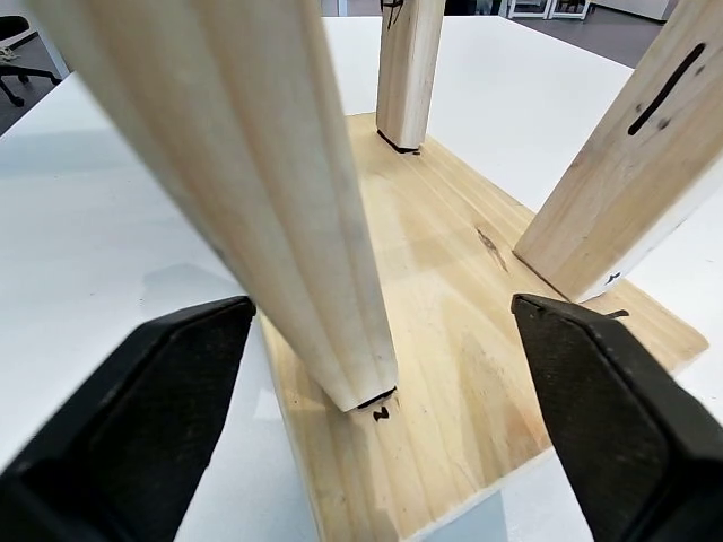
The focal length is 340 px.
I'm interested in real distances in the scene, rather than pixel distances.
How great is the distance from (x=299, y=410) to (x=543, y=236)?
132mm

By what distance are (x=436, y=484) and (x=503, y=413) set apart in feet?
0.107

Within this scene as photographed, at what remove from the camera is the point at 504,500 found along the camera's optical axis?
10.2 centimetres

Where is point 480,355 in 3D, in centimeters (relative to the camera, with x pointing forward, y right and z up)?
(13.1, 4.0, -2.6)

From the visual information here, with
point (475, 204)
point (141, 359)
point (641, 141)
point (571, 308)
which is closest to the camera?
point (141, 359)

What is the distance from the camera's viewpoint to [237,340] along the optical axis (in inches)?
3.45

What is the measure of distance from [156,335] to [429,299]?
0.111 m

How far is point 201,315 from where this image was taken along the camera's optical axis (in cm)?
7.6

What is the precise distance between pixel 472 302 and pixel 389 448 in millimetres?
76

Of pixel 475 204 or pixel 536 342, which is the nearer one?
pixel 536 342

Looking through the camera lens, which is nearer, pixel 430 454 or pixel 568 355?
pixel 568 355

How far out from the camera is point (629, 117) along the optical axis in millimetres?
125

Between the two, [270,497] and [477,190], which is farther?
[477,190]

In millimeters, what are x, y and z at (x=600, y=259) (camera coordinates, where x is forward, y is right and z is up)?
(143, 93, 11)

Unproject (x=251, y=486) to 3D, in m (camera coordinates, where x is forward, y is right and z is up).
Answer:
(0.106, -0.038, -0.062)

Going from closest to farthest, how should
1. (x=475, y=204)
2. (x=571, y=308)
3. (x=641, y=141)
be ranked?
1. (x=571, y=308)
2. (x=641, y=141)
3. (x=475, y=204)

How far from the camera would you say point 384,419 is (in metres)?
0.112

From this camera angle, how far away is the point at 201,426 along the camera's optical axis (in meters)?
0.076

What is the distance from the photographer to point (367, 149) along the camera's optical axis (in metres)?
0.283

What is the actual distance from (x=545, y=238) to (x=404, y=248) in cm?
6.7

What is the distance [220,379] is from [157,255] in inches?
5.87

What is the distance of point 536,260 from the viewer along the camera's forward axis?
0.169m

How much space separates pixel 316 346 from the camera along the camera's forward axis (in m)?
0.085
